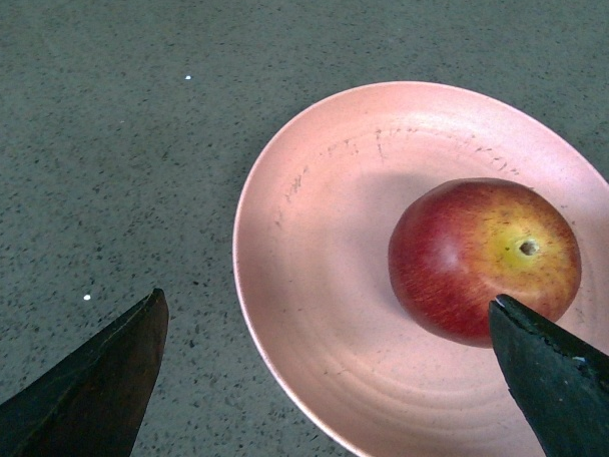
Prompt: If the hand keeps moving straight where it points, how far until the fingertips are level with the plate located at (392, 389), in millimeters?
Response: 54

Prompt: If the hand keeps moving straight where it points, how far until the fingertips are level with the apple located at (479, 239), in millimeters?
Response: 60

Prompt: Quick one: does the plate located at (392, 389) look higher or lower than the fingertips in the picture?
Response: lower

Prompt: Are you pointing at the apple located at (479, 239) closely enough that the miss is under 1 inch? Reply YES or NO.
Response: NO

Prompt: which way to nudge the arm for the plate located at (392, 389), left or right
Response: right

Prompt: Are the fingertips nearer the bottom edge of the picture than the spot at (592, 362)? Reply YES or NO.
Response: NO

